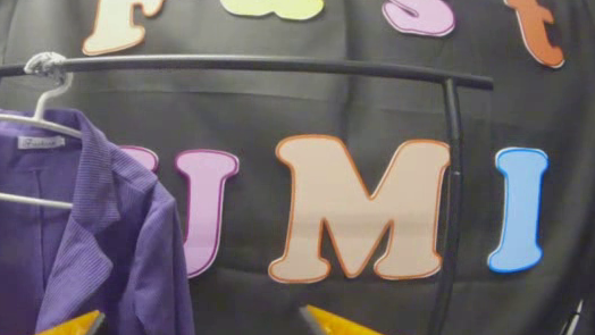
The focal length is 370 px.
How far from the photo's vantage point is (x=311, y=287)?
2.163 feet

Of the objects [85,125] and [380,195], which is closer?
[85,125]

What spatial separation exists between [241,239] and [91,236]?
0.36 metres

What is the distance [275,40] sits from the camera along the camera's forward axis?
0.73 meters

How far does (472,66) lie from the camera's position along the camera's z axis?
761 millimetres

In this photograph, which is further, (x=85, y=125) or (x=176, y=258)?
(x=176, y=258)

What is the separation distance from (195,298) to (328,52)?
62.2cm

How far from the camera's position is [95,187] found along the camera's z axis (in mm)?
346

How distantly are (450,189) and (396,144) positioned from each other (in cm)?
32.0

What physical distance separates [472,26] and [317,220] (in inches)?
26.25

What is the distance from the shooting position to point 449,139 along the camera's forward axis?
39.5 centimetres

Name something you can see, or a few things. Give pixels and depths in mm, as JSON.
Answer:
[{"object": "purple ribbed jacket", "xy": [17, 248], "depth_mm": 306}]

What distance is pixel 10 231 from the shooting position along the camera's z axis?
0.30m

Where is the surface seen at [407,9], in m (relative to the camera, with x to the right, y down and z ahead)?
(0.286, -0.415, 0.771)

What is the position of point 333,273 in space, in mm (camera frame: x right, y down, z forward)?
(76, 224, 664)

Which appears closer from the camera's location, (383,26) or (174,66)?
(174,66)

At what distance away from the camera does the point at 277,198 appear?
678 millimetres

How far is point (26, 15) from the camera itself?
0.70 metres
